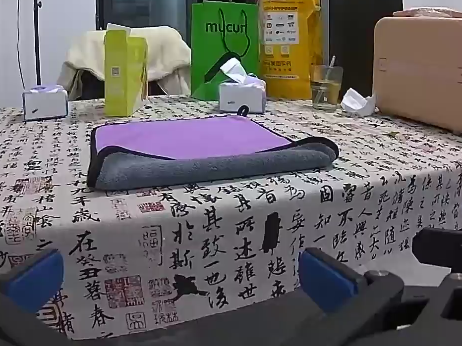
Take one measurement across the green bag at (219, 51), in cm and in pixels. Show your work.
Physical size ~ 18.8 cm
Edge pixels: (191, 51), (259, 51)
Apparent size = 259 - 191 = 68 px
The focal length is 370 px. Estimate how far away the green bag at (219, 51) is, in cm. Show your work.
Depth = focal length * physical size / apparent size = 370 * 18.8 / 68 = 102.3 cm
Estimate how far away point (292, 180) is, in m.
0.391
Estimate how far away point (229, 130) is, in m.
0.611
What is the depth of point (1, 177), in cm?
41.4
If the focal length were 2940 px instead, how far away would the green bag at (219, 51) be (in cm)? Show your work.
Depth = focal length * physical size / apparent size = 2940 * 18.8 / 68 = 812.8 cm
